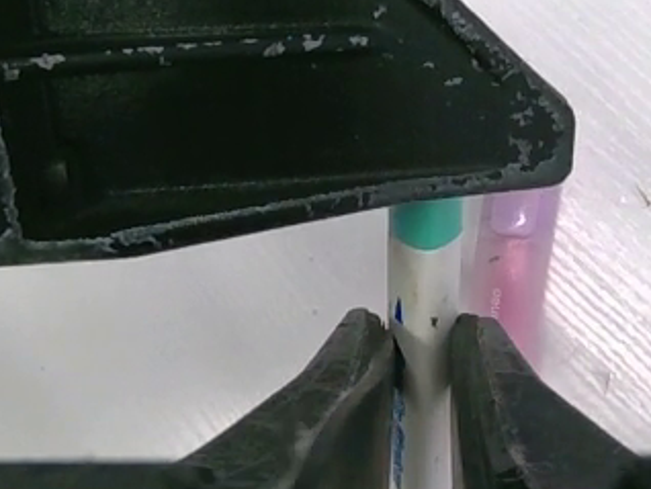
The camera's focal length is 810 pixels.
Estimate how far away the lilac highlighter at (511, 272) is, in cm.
25.2
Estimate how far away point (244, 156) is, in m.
0.109
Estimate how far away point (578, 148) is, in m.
0.273
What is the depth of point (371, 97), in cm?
11.1
